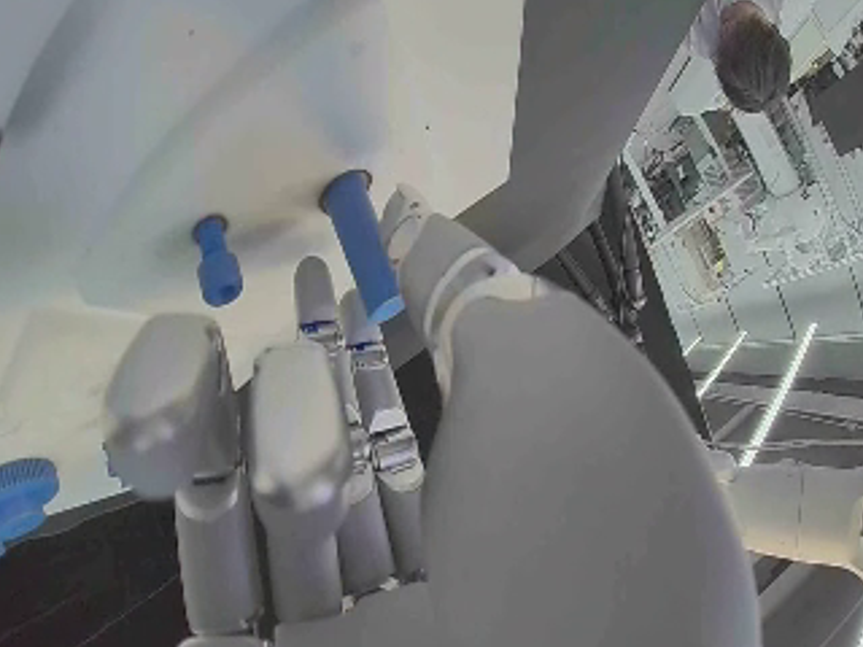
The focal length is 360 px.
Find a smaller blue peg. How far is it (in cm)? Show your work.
Pixel: (217, 257)
Edges: (207, 216), (225, 306)
Span in the image = sqrt((225 - 207)^2 + (306 - 216)^2) = 92 px
Real span ≈ 2.4 cm
Distance = focal length * real span / span in the image = 360 * 2.4 / 92 = 9.4 cm
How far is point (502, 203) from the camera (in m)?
0.264
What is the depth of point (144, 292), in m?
0.097
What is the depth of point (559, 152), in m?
0.241
